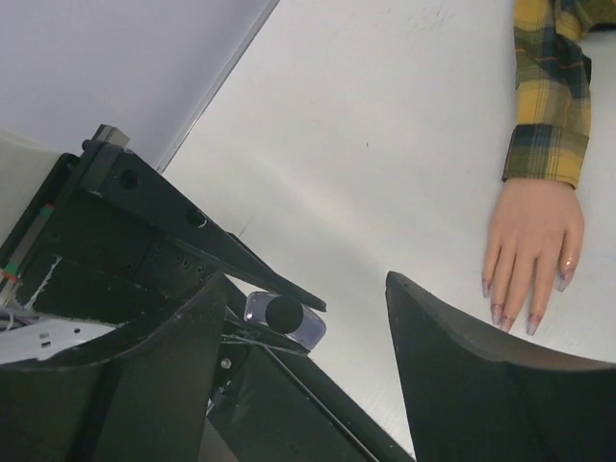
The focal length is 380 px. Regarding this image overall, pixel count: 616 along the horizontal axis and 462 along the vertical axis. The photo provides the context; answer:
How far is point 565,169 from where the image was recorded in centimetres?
37.6

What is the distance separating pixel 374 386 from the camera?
446 millimetres

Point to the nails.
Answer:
[506, 323]

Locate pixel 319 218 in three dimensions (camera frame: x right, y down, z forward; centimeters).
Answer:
(1.4, -2.5, 51.9)

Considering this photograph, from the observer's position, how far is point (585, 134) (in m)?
0.39

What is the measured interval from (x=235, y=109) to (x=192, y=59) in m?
0.14

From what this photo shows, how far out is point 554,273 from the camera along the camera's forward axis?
14.91 inches

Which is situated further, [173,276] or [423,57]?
[423,57]

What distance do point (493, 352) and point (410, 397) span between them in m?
0.05

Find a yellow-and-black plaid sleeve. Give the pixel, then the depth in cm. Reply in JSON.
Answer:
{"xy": [544, 106], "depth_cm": 38.3}

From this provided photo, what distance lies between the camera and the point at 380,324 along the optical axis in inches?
18.02

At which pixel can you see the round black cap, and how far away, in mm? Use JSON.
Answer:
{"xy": [284, 313], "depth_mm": 172}

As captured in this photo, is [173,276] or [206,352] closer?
[206,352]

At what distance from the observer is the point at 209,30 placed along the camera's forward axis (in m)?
0.65

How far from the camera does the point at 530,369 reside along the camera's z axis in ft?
0.17

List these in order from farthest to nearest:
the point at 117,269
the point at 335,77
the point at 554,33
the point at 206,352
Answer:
the point at 335,77 → the point at 554,33 → the point at 117,269 → the point at 206,352

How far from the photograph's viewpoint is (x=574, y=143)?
38.1 cm

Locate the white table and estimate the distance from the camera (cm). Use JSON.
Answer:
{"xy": [385, 115], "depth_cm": 50.7}

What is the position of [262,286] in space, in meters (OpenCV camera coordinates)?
(-0.023, 0.024, 0.182)

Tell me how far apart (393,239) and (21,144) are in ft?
1.31

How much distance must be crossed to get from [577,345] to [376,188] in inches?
10.92
